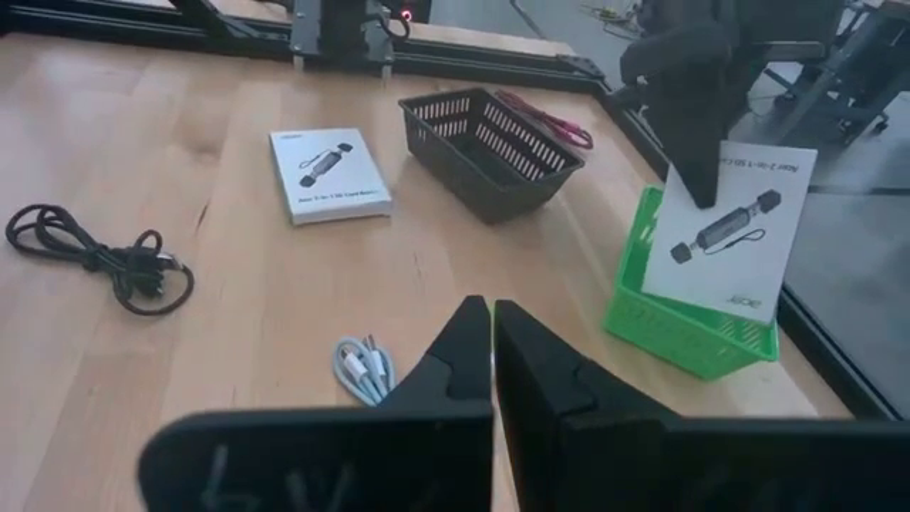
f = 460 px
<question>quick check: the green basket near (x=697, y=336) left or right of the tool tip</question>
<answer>right</answer>
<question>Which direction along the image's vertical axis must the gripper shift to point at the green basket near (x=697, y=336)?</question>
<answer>down</answer>
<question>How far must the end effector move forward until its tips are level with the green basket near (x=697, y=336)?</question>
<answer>18.5 centimeters</answer>
